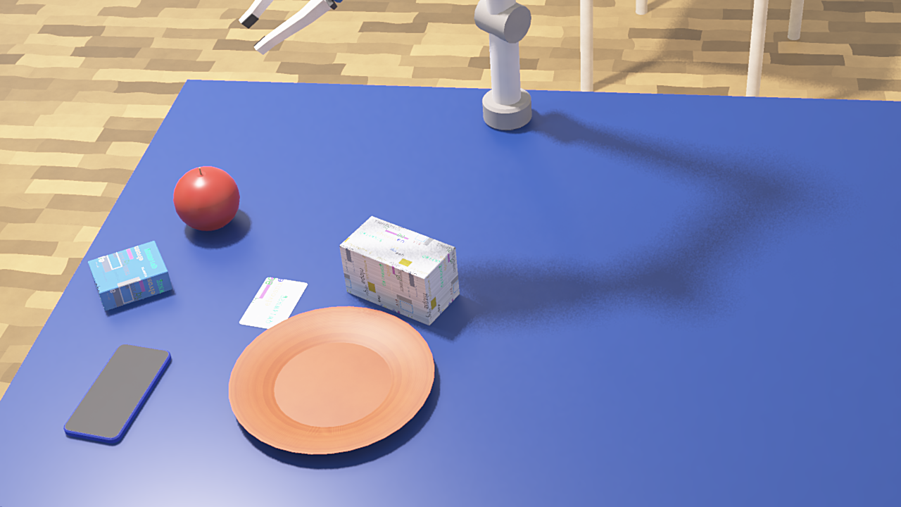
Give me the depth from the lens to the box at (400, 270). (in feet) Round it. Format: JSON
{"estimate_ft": 5}
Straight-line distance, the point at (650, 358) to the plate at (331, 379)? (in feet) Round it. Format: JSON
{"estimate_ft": 1}
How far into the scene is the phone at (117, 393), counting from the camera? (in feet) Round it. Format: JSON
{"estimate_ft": 5}
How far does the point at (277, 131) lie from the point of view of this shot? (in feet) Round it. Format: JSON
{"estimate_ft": 6}
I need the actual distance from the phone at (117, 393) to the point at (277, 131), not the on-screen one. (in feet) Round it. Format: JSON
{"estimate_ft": 2}
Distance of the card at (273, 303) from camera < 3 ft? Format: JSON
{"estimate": false}
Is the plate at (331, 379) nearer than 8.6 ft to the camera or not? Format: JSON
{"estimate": true}
